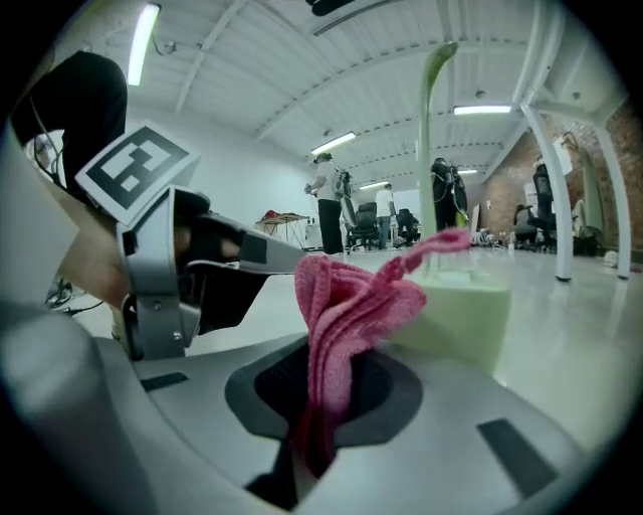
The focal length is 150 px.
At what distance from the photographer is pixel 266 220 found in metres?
2.796

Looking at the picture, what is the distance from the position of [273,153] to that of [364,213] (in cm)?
276.1

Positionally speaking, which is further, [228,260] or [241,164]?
[241,164]

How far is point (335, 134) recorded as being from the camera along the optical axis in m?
3.137

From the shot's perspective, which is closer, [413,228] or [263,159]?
[263,159]

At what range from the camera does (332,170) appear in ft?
6.585

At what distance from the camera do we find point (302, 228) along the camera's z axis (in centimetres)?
418.5

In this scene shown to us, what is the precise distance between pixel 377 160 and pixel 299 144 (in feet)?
8.333

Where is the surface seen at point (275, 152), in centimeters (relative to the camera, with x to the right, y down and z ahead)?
(-128.4, -271.2, 333.2)

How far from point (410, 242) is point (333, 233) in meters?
3.392

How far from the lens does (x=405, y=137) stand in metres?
3.043

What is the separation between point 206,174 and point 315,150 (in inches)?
97.57

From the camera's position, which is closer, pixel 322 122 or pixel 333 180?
pixel 333 180

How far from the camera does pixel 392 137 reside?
3122mm

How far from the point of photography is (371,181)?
5912 mm

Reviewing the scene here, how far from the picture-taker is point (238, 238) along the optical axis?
0.101 m

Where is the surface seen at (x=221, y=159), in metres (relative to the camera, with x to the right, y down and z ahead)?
(-2.025, -1.917, 2.298)
